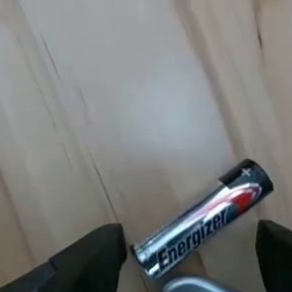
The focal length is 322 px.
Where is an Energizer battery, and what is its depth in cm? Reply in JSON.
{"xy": [204, 227], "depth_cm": 10.2}
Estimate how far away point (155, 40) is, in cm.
11.0
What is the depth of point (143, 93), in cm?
10.9
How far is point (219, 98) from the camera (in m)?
0.112
